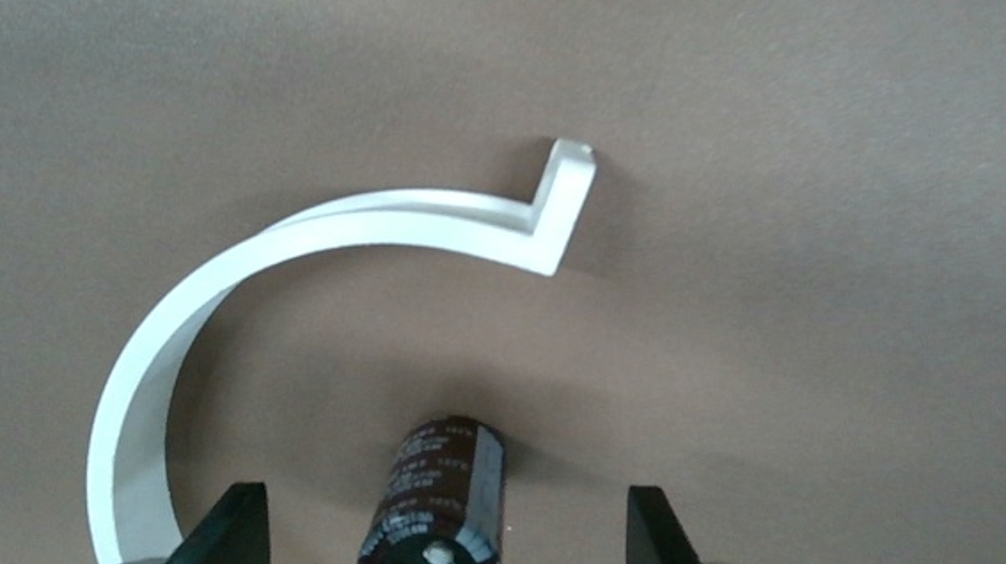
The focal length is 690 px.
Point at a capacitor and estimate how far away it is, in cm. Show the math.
Position in the image: (432, 548)
Opposite edges: (373, 522), (501, 527)
Apparent span = √((501 - 373)² + (527 - 522)²) = 128 px
Physical span ≈ 2.7 cm
Distance from the camera = focal length × physical span / apparent span = 690 × 2.7 / 128 = 14.6 cm
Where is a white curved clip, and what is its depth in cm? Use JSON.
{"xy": [526, 236], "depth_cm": 14.2}
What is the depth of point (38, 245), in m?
0.17
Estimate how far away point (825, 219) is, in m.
0.16
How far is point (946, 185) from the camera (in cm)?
15.8
